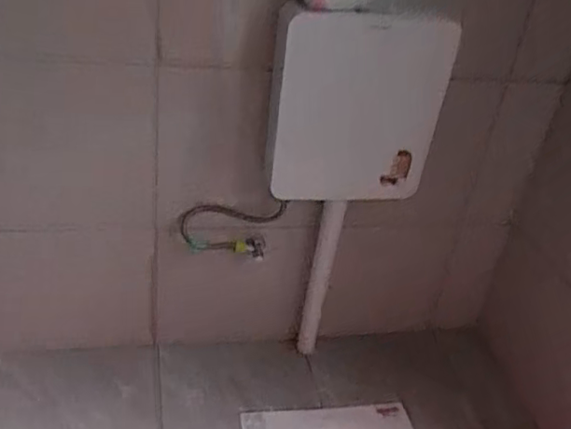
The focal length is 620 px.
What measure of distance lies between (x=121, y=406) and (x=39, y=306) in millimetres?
344

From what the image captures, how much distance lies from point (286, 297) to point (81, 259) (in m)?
0.538

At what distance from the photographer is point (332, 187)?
138.9cm

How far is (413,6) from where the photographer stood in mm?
1166

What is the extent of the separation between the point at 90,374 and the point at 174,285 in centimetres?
30.6

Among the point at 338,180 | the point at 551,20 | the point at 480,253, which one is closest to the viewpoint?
the point at 551,20

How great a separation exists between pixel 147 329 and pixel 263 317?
0.311 metres

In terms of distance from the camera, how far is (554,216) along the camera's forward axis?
64.64 inches

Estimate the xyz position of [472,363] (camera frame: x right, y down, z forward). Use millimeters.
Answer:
(467, 372, 1568)

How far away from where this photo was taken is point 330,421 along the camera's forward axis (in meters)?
1.541

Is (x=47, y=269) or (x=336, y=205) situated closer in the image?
(x=336, y=205)

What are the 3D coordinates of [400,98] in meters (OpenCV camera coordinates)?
(0.237, -0.239, 1.295)

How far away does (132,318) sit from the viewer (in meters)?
1.643

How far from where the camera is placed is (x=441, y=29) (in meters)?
1.203

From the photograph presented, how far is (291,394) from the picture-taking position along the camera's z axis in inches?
61.91

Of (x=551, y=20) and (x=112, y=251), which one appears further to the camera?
(x=112, y=251)

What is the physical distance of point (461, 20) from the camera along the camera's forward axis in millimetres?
1192

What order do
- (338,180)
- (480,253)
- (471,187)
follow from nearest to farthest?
(338,180) < (471,187) < (480,253)

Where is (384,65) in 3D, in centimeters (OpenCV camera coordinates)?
(19.7, -29.5, 124.6)

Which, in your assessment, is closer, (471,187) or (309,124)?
(309,124)

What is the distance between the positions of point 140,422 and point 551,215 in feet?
3.837

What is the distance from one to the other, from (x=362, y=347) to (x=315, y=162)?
56.0 centimetres

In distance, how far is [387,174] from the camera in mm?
1361
